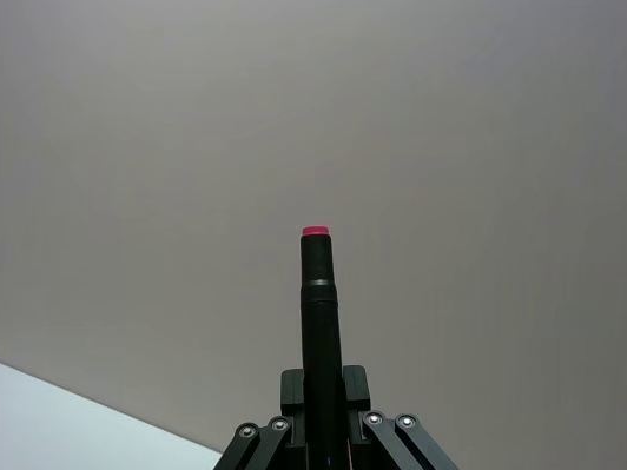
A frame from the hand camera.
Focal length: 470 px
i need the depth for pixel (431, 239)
16.9 in.
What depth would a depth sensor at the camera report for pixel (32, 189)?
26.1 in.
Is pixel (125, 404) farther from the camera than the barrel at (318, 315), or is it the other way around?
Pixel (125, 404).
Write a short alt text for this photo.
A robotic gripper holds a dark, pink-tipped pen or marker upright against a plain grey background.
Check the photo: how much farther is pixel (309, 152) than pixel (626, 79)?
4.5 in.
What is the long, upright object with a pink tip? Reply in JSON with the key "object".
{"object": "pen or marker"}
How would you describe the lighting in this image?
Dim and fairly even, brighter at bottom left
